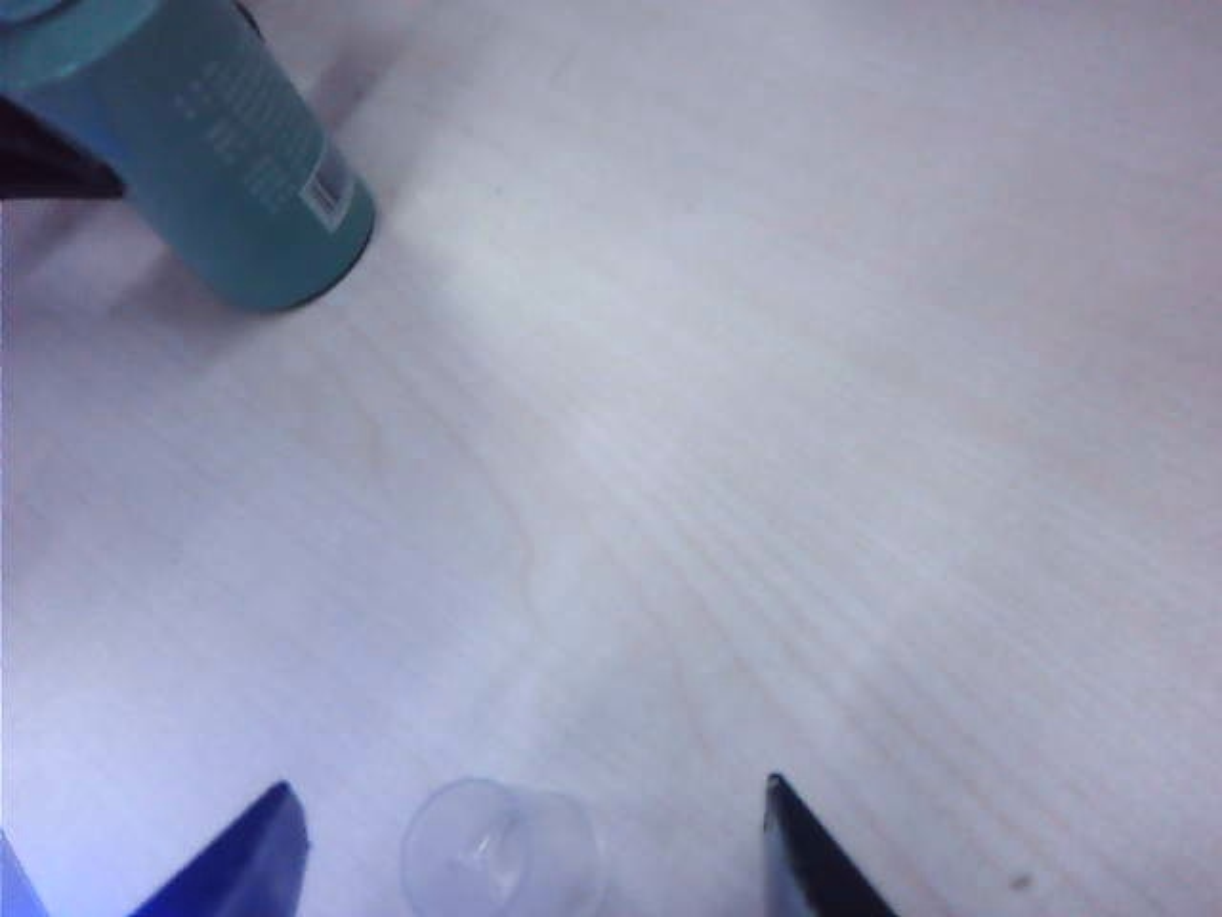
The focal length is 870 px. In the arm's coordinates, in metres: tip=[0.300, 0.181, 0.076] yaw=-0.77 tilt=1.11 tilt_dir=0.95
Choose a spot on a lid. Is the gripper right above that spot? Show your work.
Lid: pixel (499, 849)
Going straight down, the gripper lands at: (651, 850)
Error right in the picture ≈ -0.026 m
Error up in the picture ≈ 0.001 m
Picture right, in the arm's axes = (cos(yaw), sin(yaw)) = (cos(-0.77), sin(-0.77)) = (0.718, -0.696)
Picture up, in the arm's axes = (-sin(yaw), cos(yaw)) = (0.696, 0.718)
Move = error right · picture right + error up · picture up = -0.026 · (0.718, -0.696) + 0.001 · (0.696, 0.718) = (-0.018, 0.019) m
Goal = tip + move = (0.300, 0.181) + (-0.018, 0.019) = (0.282, 0.200) m
Length of the move = √((-0.018)² + 0.019²) = 0.026 m
Lined up (within 0.02 m)? 0.026 ≥ 0.02, so no
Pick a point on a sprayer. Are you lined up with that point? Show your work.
Sprayer: pixel (231, 163)
Going straight down, the gripper lands at: (651, 850)
Error right in the picture ≈ -0.076 m
Error up in the picture ≈ 0.123 m
Picture right, in the arm's axes = (cos(yaw), sin(yaw)) = (cos(-0.77), sin(-0.77)) = (0.718, -0.696)
Picture up, in the arm's axes = (-sin(yaw), cos(yaw)) = (0.696, 0.718)
Move = error right · picture right + error up · picture up = -0.076 · (0.718, -0.696) + 0.123 · (0.696, 0.718) = (0.031, 0.141) m
Goal = tip + move = (0.300, 0.181) + (0.031, 0.141) = (0.331, 0.322) m
Length of the move = √(0.031² + 0.141²) = 0.144 m
Lined up (within 0.02 m)? 0.144 ≥ 0.02, so no
